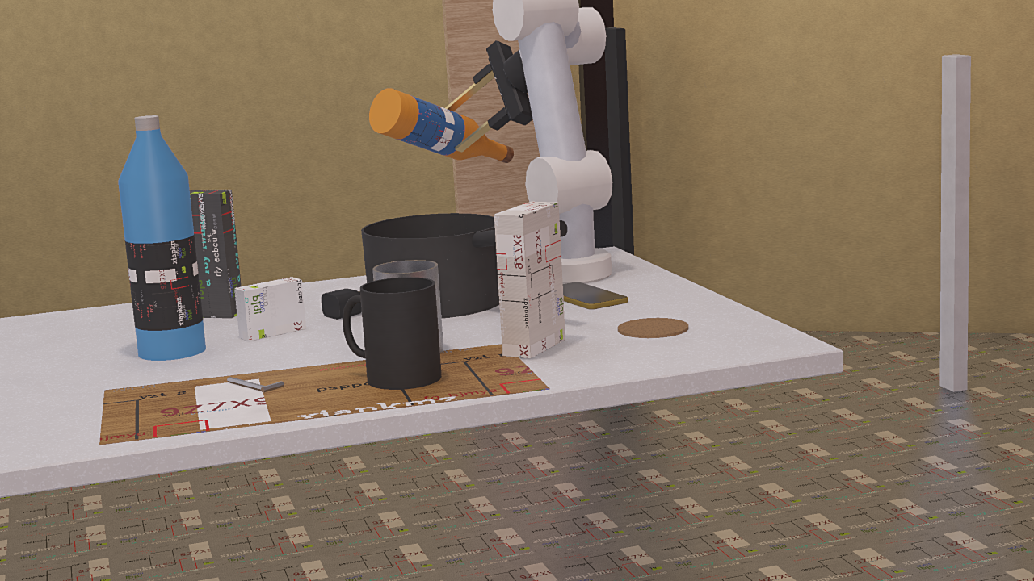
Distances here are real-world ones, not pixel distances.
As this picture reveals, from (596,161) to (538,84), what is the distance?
14.5 centimetres

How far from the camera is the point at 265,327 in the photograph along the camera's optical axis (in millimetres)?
2012

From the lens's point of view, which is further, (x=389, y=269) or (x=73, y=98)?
(x=73, y=98)

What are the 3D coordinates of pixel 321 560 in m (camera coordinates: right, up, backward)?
(-0.446, -0.618, -3.404)

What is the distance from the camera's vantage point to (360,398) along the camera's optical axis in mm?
1704

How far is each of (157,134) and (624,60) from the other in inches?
119.48

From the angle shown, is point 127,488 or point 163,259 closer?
point 163,259

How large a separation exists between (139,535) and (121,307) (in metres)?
1.513

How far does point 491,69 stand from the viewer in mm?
2491

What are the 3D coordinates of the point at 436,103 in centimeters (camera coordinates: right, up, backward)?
(-28.8, 67.0, -533.3)

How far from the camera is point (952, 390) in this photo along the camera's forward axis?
437.7 centimetres

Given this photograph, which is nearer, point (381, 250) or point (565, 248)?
point (381, 250)

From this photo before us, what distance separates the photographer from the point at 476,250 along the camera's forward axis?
2.069 m

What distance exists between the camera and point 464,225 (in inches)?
87.53

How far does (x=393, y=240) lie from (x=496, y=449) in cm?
212.0

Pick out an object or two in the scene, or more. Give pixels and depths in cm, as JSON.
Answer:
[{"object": "coaster", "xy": [653, 328], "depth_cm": 193.4}, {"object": "box", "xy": [270, 308], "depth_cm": 201.2}]

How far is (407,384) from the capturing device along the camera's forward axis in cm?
172.8

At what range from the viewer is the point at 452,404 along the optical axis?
65.50 inches
